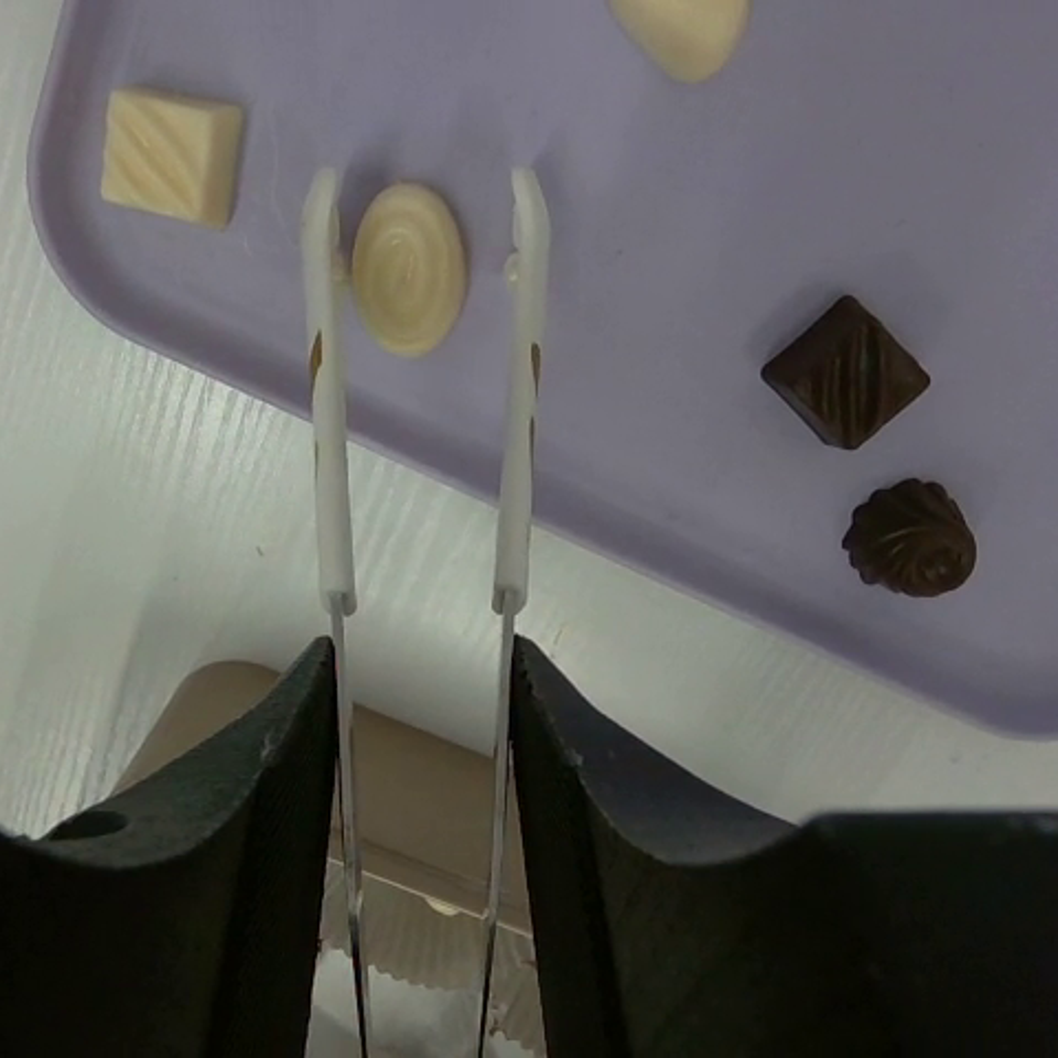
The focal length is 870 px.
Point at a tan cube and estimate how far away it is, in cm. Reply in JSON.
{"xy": [168, 148], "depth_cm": 18.3}
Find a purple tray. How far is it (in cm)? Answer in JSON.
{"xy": [929, 155], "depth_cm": 18.9}
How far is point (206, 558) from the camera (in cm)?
23.6
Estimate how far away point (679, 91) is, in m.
0.187
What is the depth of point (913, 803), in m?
0.252
